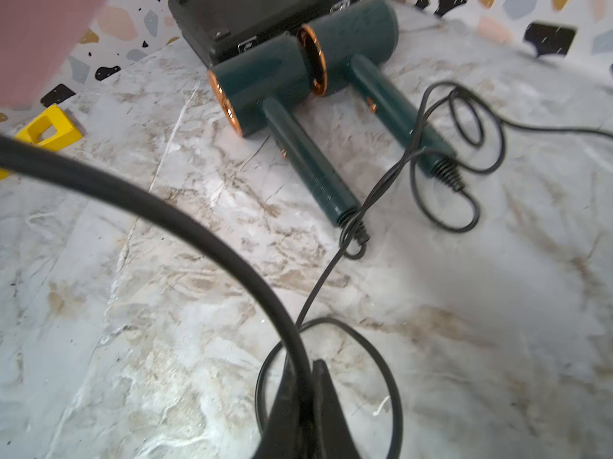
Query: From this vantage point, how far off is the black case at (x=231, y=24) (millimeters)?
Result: 345 mm
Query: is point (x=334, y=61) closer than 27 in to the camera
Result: yes
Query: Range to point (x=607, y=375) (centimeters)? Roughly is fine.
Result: 18 cm
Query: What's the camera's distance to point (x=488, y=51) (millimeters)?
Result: 342 mm
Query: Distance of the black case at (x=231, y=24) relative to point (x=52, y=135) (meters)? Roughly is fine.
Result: 0.32 m
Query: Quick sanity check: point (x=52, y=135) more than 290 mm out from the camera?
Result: yes
